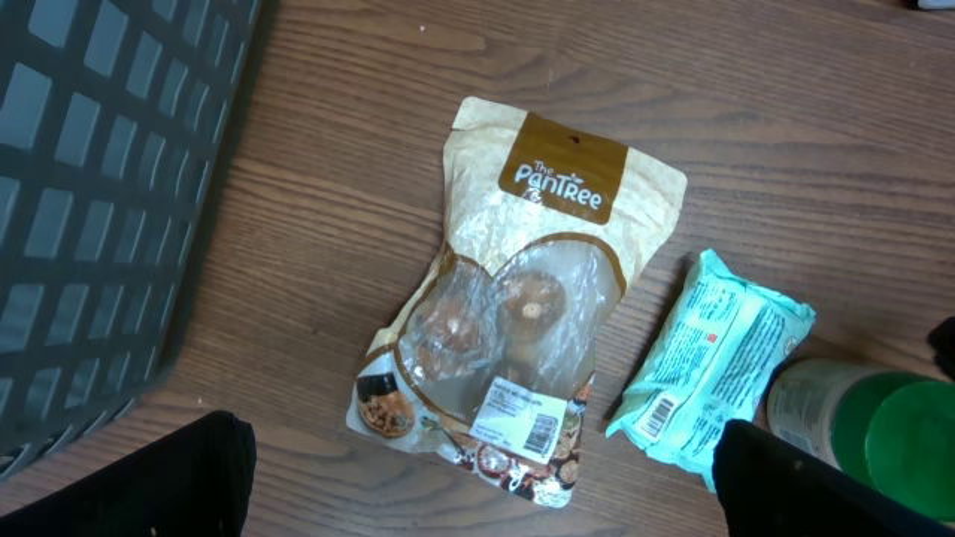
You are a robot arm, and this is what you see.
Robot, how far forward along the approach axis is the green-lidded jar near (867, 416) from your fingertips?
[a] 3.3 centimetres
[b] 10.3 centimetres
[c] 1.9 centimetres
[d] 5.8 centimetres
b
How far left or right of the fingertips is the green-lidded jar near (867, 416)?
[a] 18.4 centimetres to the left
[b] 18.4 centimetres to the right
b
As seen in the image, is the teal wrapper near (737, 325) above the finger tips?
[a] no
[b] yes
b
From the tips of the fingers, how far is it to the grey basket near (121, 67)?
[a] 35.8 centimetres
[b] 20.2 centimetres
b
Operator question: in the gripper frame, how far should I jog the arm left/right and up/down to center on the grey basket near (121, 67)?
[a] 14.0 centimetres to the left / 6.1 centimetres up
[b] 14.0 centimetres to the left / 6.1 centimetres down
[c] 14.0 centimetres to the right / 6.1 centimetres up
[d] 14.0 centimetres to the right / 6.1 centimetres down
a
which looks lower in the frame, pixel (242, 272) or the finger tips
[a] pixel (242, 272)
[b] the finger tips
b
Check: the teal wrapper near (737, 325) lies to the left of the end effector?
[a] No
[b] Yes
a
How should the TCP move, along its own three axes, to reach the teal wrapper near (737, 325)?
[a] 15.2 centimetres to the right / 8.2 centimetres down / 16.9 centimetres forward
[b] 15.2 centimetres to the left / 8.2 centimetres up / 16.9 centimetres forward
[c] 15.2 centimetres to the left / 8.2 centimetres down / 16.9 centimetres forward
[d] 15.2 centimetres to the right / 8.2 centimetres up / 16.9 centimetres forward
a
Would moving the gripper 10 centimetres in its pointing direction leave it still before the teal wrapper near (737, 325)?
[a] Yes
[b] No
a
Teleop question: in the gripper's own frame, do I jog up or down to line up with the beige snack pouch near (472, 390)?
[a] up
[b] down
b
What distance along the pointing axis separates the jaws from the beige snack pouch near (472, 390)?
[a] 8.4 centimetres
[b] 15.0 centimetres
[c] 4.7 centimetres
b
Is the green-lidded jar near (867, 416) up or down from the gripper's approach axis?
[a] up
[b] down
b
